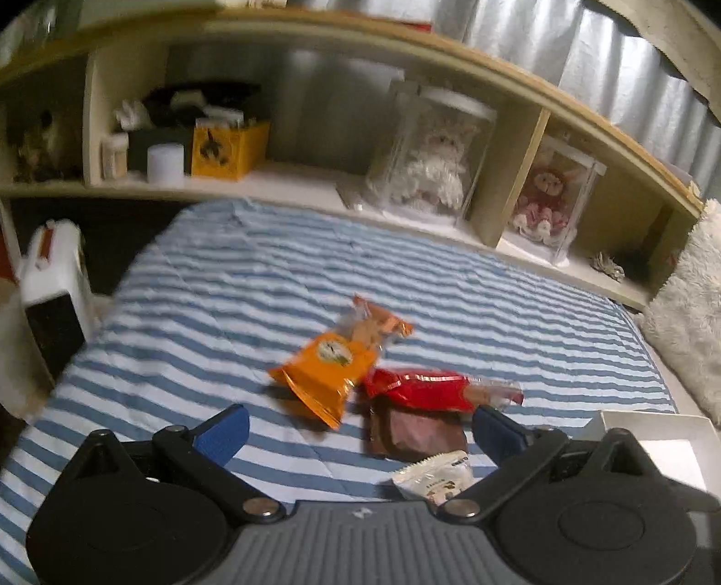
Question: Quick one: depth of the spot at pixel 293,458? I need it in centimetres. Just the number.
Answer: 19.7

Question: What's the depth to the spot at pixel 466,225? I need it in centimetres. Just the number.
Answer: 57.0

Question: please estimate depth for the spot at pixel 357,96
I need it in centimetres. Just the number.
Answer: 64.7

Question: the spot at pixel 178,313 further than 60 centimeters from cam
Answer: no

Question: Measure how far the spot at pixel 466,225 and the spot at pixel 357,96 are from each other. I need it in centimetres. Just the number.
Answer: 36.7

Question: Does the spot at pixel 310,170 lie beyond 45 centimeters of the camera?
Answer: yes

